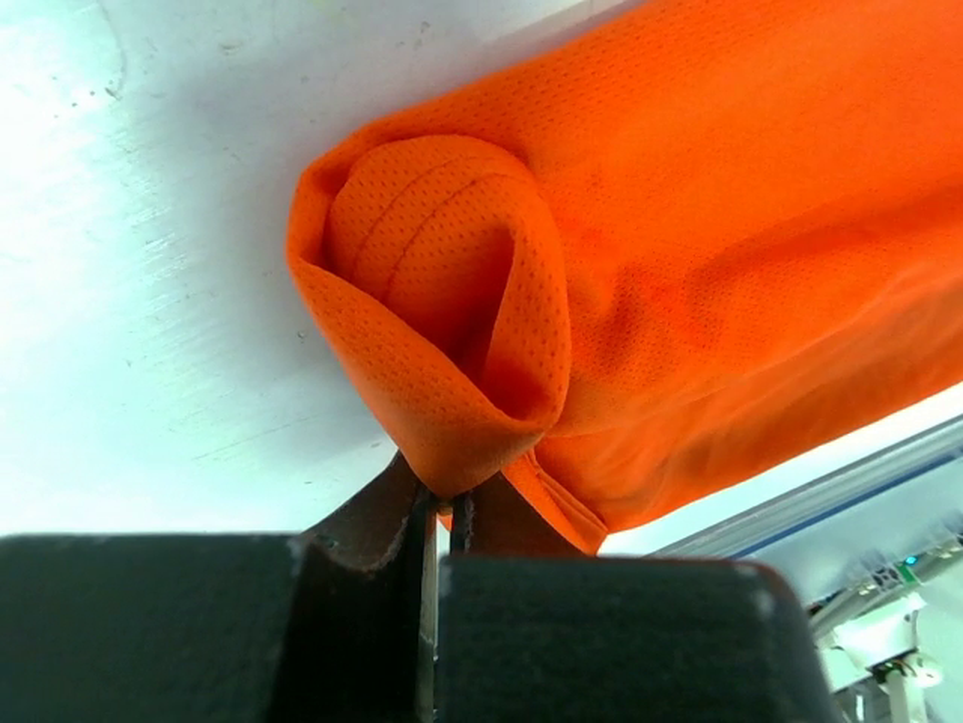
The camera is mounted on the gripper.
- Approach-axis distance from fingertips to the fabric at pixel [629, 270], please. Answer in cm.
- The fabric: 1.6 cm.
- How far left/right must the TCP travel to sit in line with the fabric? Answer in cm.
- 3.8 cm to the right.
